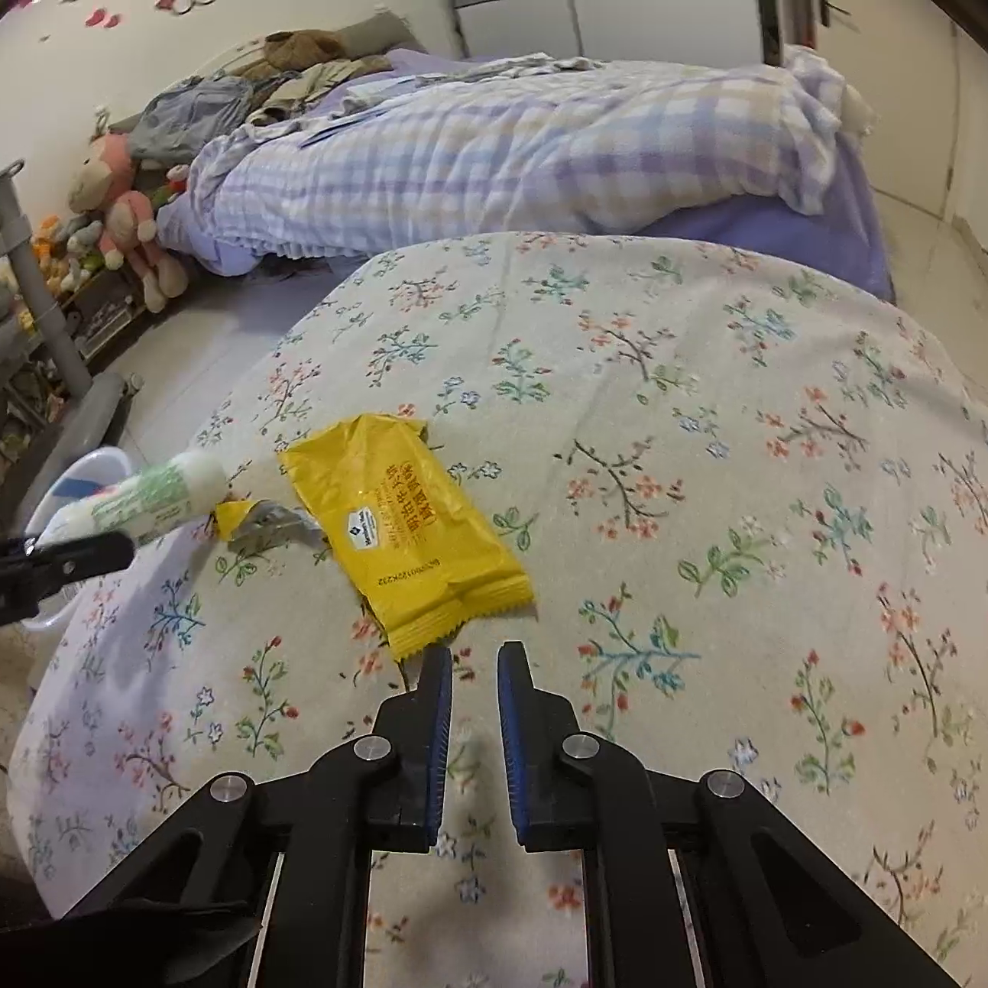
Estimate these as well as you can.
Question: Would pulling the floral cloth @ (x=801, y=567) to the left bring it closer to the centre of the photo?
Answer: yes

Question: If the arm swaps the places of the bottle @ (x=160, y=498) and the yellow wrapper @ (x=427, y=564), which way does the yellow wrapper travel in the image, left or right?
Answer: left

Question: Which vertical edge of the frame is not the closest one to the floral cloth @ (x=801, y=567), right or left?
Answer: left

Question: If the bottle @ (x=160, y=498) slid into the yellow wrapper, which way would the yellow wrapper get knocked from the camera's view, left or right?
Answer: right

